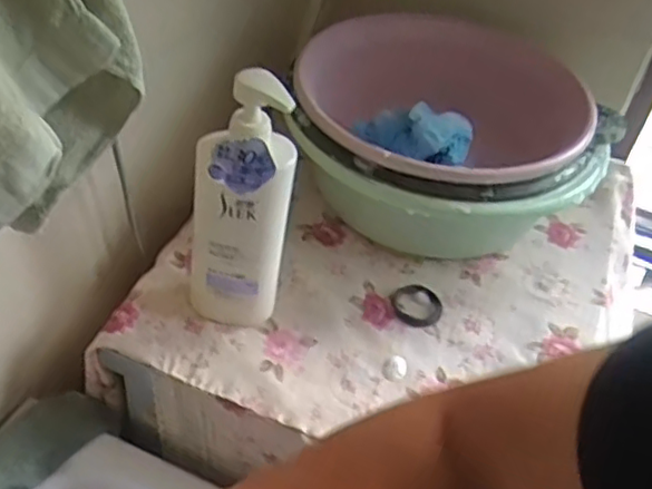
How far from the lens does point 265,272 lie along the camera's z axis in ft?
2.246

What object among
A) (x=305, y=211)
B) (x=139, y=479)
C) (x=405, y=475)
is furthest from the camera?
(x=305, y=211)

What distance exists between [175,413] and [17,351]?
0.175 m

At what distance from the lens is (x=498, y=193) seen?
2.363ft

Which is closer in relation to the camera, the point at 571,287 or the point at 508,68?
the point at 571,287

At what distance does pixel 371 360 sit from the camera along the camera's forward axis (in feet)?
2.332

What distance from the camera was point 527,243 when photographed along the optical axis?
867 mm

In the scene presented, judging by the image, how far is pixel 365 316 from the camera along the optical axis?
2.478 ft

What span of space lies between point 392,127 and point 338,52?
23.8cm

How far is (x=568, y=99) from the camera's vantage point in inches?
36.35

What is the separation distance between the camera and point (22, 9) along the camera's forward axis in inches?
15.85

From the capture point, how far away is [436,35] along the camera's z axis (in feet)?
3.056

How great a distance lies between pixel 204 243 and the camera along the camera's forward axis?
65.5 cm

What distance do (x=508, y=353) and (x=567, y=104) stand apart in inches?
14.84

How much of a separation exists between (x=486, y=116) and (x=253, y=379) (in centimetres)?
54.7

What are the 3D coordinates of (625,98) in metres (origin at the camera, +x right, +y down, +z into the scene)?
(0.486, -0.237, 1.154)

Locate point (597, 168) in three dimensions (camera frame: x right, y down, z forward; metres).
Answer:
(0.309, -0.086, 0.809)

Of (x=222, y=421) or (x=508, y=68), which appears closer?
(x=222, y=421)

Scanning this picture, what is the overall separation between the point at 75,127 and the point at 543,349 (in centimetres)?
52.1

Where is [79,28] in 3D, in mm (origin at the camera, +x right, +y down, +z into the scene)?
(-146, -128, 414)

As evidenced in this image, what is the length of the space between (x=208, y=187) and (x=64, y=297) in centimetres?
24.5

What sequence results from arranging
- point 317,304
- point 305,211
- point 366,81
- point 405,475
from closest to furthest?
point 405,475 < point 317,304 < point 305,211 < point 366,81

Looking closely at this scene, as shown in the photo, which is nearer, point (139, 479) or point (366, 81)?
point (139, 479)
